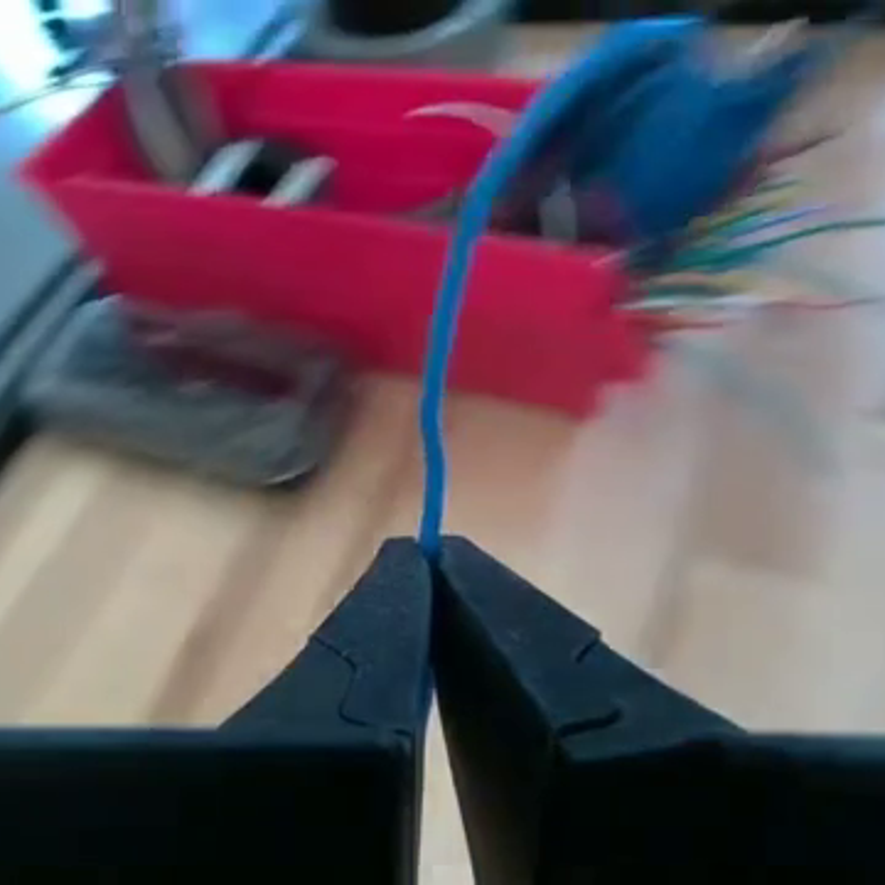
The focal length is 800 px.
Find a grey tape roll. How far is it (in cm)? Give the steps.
Location: (463, 38)
Opposite edges: (303, 34), (505, 34)
Size in the image = 505 - 303 = 202 px
True size ≈ 12.4 cm
Distance = focal length * true size / size in the image = 800 * 12.4 / 202 = 49.1 cm
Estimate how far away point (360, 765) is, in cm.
3.5
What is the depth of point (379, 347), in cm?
35.6
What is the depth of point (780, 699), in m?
0.256
